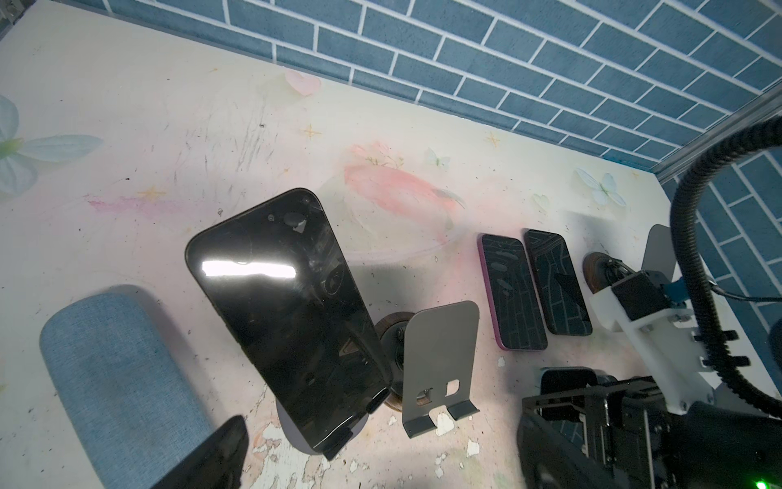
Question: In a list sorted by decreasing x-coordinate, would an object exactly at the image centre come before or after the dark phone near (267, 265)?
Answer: Before.

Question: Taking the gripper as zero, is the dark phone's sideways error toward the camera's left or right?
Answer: Left.

